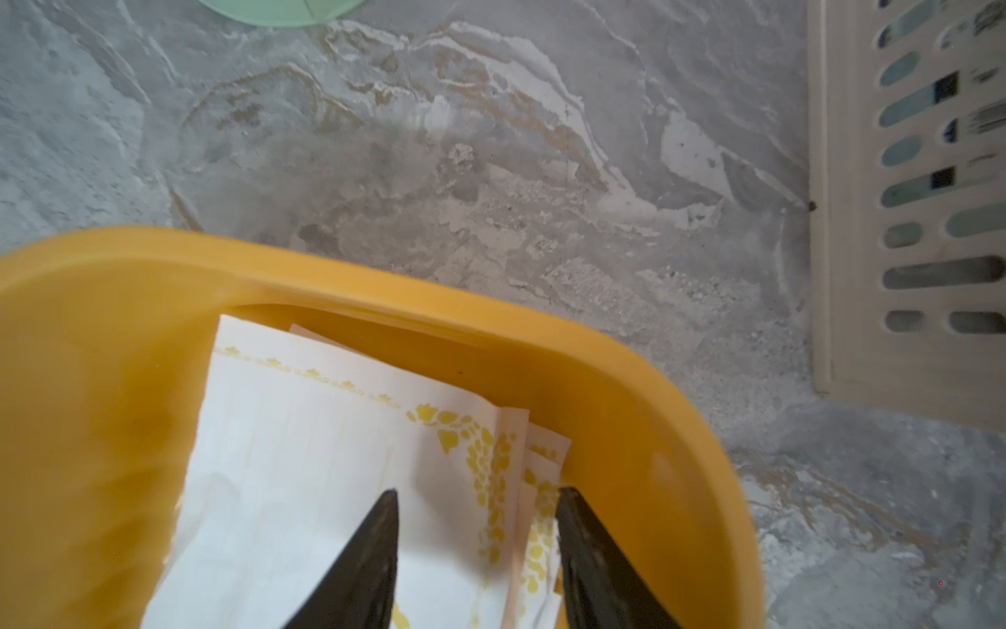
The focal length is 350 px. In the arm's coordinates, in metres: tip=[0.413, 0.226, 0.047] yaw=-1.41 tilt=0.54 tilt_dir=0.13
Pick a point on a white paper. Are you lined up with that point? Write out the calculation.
White paper: pixel (304, 463)
Spot straight below the gripper: (484, 489)
Offset right in the image: about -0.057 m
Offset up in the image: about 0.007 m
Image right, in the arm's axes = (cos(yaw), sin(yaw)) = (cos(-1.41), sin(-1.41)) = (0.160, -0.987)
Image up, in the arm's axes = (-sin(yaw), cos(yaw)) = (0.987, 0.160)
Move = offset right * image right + offset up * image up = -0.057 * (0.160, -0.987) + 0.007 * (0.987, 0.160) = (-0.002, 0.057) m
Goal = tip + move = (0.413, 0.226) + (-0.002, 0.057) = (0.411, 0.283) m
Length of the move = sqrt((-0.002)^2 + 0.057^2) = 0.057 m
Lined up (within 0.02 m)? 0.057 >= 0.02, so no
